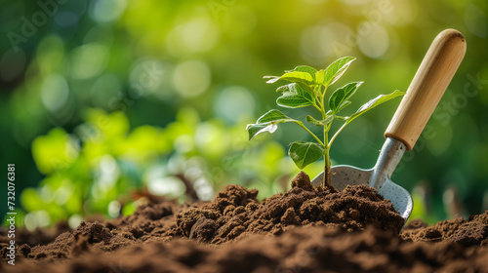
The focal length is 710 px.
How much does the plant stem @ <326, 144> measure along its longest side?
Approximately 100 mm
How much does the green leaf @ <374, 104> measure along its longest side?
Approximately 62 mm
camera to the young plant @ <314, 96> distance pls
Approximately 708 mm
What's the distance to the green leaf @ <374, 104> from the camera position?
Approximately 682 mm
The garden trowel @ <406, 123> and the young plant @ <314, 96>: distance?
Approximately 117 mm
